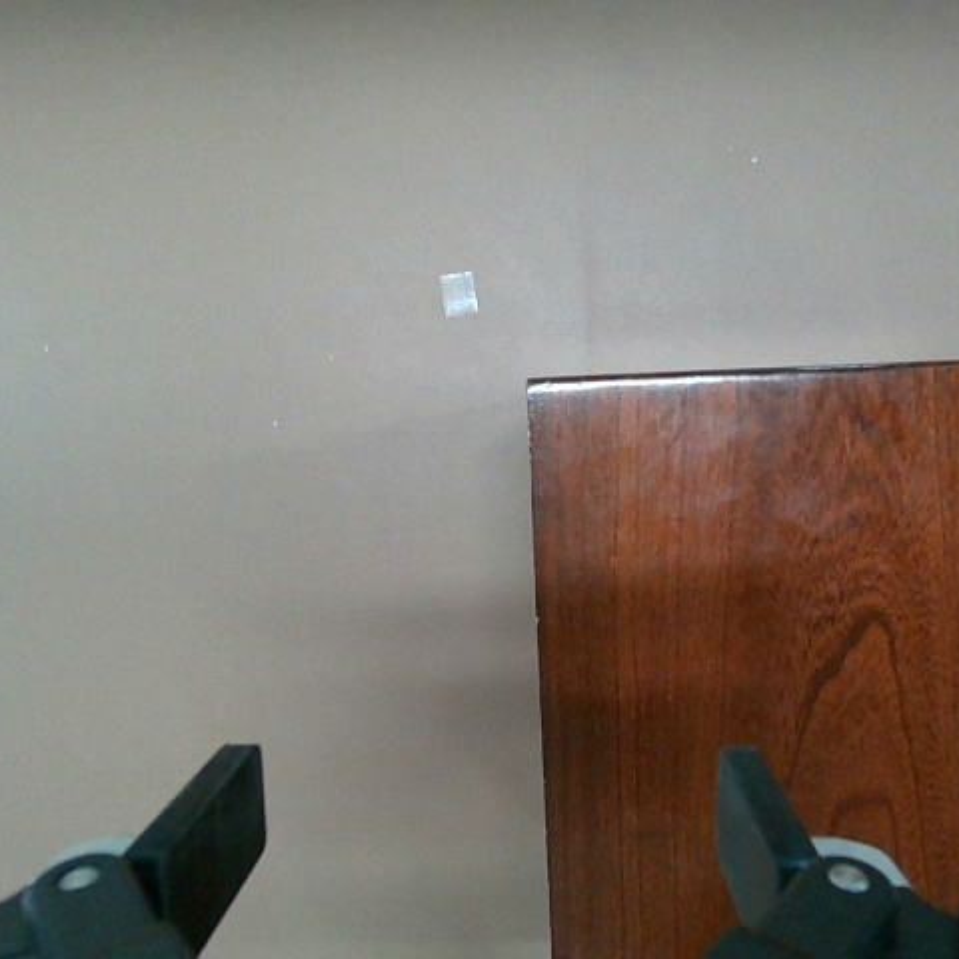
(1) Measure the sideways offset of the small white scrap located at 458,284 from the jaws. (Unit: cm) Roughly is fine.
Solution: It comes to 4 cm to the left.
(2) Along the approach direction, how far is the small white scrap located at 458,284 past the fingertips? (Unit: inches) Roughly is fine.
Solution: 16 in ahead.
